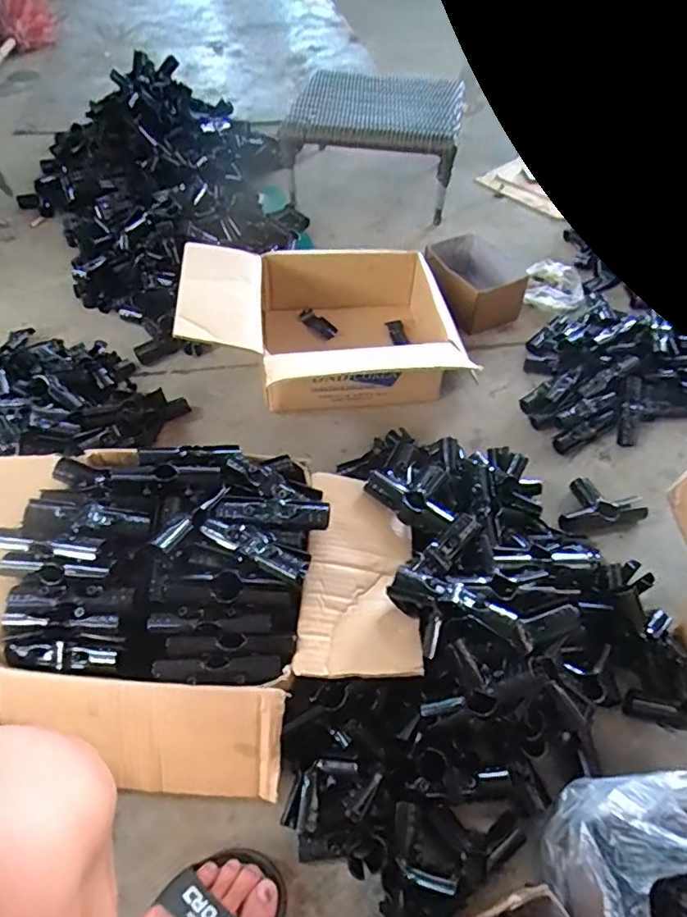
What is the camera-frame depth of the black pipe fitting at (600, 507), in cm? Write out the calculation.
Edge pixels: (559, 516), (647, 516)
Physical size across the line of sight ≈ 13.7 cm
Size in pixels = 647 - 559 = 88 px
Focal length ≈ 560 px
Distance = focal length · physical size / size in pixels = 560 · 13.7 / 88 = 87.2 cm
